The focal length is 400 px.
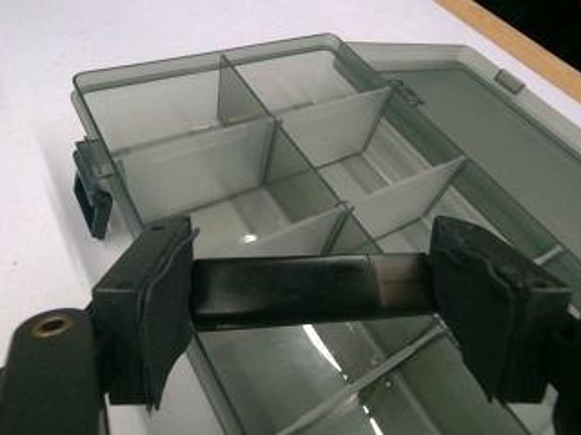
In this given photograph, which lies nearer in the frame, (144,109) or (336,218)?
(336,218)

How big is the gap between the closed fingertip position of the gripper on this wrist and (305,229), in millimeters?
18

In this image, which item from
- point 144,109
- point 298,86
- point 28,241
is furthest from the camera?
point 298,86

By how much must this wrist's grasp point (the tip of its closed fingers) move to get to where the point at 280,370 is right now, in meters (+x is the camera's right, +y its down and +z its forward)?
(-0.009, 0.048, 0.026)

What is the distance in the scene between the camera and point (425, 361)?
0.13 meters

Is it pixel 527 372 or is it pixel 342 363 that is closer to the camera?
pixel 527 372

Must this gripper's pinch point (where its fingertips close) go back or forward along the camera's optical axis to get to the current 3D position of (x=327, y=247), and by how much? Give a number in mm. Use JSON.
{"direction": "forward", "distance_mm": 38}

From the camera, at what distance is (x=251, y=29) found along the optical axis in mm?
275

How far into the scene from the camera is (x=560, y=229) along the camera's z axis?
8.37 inches

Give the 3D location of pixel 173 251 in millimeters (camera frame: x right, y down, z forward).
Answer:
(-23, 7, 76)

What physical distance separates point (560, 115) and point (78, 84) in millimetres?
278

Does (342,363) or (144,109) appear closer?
(342,363)

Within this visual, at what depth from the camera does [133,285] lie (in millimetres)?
62

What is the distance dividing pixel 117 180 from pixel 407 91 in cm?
17.6

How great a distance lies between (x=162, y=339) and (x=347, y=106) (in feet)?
0.45

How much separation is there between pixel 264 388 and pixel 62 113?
164 mm

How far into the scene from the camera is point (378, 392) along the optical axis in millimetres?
141

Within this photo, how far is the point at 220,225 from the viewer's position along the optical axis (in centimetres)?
17.1

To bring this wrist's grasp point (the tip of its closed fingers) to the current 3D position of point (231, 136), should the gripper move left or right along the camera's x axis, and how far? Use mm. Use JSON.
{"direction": "left", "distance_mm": 28}

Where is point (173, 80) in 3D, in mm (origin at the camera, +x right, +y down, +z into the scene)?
(-51, -60, 171)

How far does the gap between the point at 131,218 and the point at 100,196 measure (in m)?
0.04

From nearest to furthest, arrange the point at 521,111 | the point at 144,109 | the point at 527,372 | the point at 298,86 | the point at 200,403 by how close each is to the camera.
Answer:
the point at 527,372 → the point at 200,403 → the point at 144,109 → the point at 298,86 → the point at 521,111

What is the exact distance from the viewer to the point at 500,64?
31.0 centimetres

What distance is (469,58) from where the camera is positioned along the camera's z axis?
28.5 cm

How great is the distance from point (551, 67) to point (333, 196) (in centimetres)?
34.5

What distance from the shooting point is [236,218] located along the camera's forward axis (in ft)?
0.57

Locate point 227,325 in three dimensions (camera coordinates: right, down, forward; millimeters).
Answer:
(-13, 23, 82)
